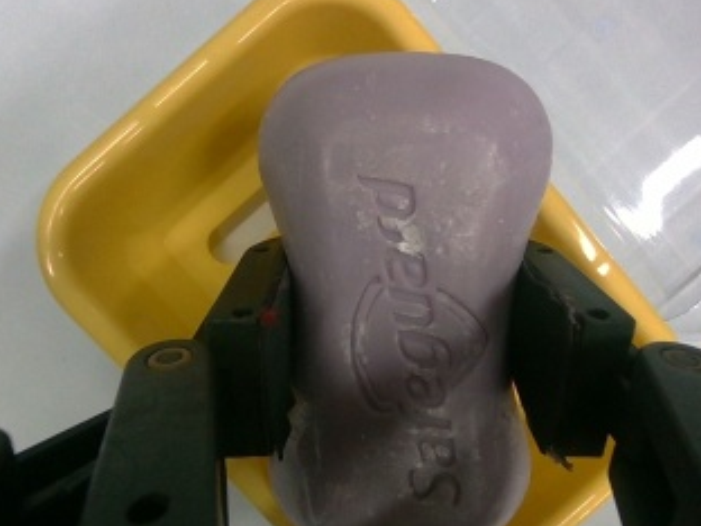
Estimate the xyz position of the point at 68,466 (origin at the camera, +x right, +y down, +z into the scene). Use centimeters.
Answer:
(-3.8, 2.7, 6.5)

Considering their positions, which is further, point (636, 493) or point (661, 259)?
point (661, 259)

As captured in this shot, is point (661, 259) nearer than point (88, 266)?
No

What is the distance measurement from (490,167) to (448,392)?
0.034 meters

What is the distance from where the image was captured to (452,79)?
7.3cm

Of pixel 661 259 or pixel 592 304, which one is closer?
pixel 592 304

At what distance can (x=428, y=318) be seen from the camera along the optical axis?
0.071m

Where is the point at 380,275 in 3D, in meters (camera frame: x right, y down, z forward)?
(0.004, 0.002, 0.071)

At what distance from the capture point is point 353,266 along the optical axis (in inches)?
2.80

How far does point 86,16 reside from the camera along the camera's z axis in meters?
0.127

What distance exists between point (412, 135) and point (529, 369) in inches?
1.67

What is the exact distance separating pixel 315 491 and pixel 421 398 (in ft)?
0.075

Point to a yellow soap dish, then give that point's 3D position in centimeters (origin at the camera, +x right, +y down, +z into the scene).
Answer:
(117, 216), at (-5.1, -1.0, 10.8)

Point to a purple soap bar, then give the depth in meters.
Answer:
(405,270), 0.070 meters

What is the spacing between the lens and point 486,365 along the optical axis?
0.246 ft

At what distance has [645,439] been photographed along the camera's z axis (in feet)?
0.212

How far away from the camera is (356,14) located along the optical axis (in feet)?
0.322

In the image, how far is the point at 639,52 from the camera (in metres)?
0.135
